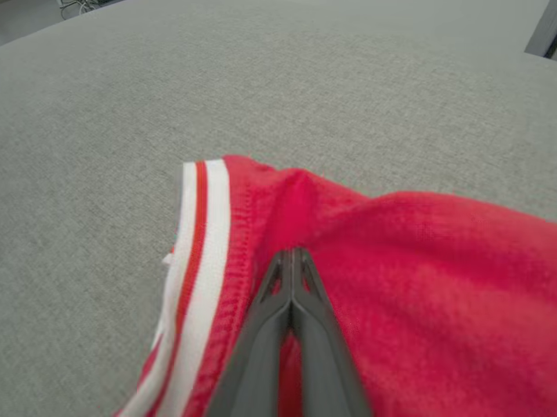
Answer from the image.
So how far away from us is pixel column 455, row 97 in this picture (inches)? 6.9
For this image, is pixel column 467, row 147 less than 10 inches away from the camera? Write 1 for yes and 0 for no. 1
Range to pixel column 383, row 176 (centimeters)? 13.9
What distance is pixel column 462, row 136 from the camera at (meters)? 0.155
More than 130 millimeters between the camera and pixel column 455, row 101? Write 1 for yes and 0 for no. 1
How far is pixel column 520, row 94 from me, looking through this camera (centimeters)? 17.5
